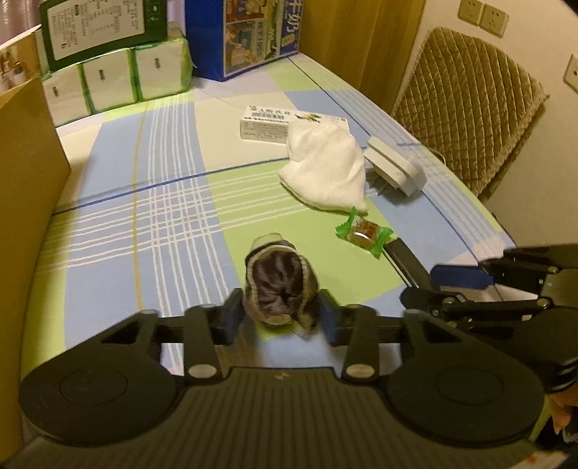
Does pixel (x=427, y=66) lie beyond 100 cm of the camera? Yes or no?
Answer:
no
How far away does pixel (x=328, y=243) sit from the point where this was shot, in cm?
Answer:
22.3
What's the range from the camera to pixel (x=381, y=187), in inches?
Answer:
10.9
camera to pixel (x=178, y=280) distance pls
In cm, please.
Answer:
18.7
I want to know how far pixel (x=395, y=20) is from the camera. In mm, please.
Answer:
615
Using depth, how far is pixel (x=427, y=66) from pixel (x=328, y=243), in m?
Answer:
0.783
